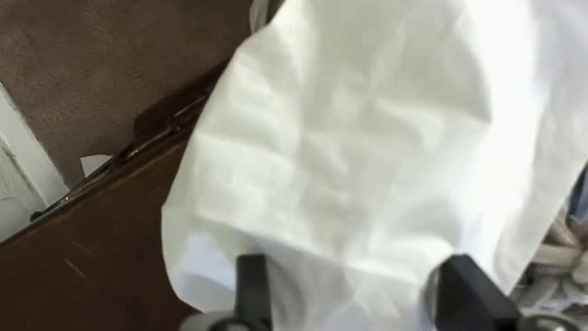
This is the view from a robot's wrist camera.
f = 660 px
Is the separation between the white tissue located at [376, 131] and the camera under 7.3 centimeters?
no
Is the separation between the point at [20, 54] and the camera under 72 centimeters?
no
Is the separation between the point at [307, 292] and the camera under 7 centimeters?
no
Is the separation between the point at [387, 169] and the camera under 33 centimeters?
yes
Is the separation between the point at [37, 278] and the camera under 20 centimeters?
no
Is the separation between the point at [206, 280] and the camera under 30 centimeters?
yes
